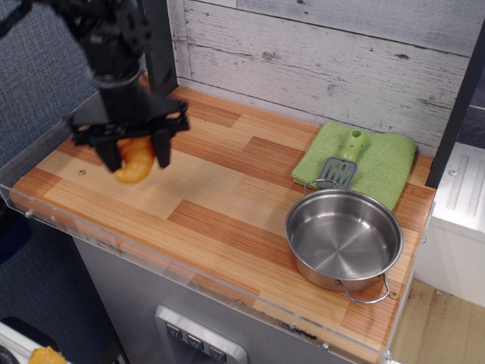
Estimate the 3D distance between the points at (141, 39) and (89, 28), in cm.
3.6
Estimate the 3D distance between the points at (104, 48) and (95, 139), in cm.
9.0
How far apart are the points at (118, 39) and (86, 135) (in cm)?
10.7
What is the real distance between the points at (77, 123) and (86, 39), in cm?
8.2
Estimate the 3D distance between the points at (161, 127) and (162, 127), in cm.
0.1
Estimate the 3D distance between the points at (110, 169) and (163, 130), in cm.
6.7
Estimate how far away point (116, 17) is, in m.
0.30
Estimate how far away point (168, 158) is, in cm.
42.4
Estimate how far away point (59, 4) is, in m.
0.27
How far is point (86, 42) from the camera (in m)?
0.33
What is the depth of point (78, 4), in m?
0.27
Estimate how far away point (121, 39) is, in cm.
32.7
